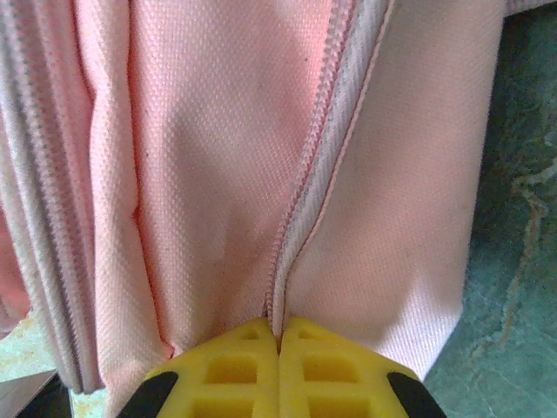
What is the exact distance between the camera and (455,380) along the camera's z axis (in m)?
0.12

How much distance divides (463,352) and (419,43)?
0.10m

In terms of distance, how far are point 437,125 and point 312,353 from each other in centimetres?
5.8

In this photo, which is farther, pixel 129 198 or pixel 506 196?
pixel 506 196

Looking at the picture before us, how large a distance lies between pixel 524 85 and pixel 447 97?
0.03 m

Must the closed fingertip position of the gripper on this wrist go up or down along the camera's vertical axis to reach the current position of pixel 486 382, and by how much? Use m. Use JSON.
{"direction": "down", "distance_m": 0.022}

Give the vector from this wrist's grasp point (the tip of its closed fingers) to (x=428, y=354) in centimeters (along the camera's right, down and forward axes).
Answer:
(4.1, 0.7, 0.2)

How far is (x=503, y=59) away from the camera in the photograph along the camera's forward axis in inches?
3.37

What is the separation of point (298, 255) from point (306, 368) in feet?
0.08

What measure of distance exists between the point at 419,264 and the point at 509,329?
39mm

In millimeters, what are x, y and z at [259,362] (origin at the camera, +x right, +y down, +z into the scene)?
(-5, 32, 69)

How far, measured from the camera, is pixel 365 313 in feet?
0.30

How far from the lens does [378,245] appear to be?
0.284 ft

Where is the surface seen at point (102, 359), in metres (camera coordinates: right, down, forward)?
(-0.043, 0.037, 0.081)

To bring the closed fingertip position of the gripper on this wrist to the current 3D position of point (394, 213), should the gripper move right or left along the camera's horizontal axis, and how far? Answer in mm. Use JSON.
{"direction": "right", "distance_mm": 28}

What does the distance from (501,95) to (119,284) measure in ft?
0.34

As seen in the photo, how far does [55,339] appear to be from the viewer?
8.6 centimetres

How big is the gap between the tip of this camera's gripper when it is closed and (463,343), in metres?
0.06

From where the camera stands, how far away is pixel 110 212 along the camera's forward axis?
0.233 ft

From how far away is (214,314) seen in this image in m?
0.09

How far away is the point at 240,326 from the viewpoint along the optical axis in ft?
0.27

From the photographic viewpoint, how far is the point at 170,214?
7.2 centimetres

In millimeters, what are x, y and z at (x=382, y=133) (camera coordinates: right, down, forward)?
(23, -17, 78)

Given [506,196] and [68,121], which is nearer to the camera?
[68,121]
